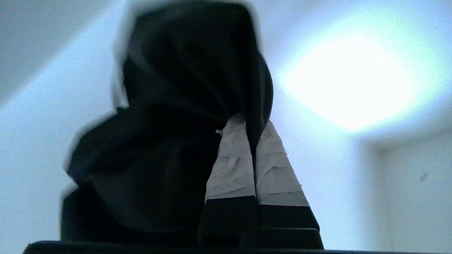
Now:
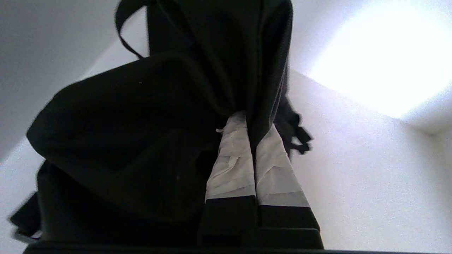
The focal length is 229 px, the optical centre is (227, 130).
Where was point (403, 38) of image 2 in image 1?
[360, 69]
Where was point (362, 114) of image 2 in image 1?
[317, 127]
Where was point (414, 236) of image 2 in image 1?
[327, 241]
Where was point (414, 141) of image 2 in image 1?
[359, 158]
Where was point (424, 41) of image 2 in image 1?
[377, 75]
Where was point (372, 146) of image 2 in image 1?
[317, 159]
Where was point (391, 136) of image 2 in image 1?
[339, 151]
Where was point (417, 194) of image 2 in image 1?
[344, 206]
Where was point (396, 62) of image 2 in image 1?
[353, 88]
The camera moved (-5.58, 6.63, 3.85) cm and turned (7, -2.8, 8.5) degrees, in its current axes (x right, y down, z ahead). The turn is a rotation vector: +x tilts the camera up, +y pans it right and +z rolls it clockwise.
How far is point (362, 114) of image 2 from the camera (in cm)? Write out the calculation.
In image 1: (317, 127)
Lens distortion: small
With the camera's turn undone = (317, 127) rotated by (-7, 2.8, -8.5) degrees = (331, 141)
Shift in x = 331 − 362 = -31 px
Pixels from centre = 331 − 227 = 104 px
Depth = (focal length × move right − pixels from centre × move ahead) ÷ shift = (229 × (-5.58) − 104 × 3.85) ÷ (-31) = (-1277.82 − 400.4) ÷ (-31) = -1678.22 ÷ (-31) = 54.1 cm
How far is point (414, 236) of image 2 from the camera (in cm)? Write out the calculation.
In image 1: (327, 241)
Lens distortion: small
With the camera's turn undone = (327, 241) rotated by (-7, 2.8, -8.5) degrees = (367, 262)
Shift in x = 367 − 414 = -47 px
Pixels from centre = 367 − 227 = 140 px
Depth = (focal length × move right − pixels from centre × move ahead) ÷ shift = (229 × (-5.58) − 140 × 3.85) ÷ (-47) = (-1277.82 − 539) ÷ (-47) = -1816.82 ÷ (-47) = 38.7 cm
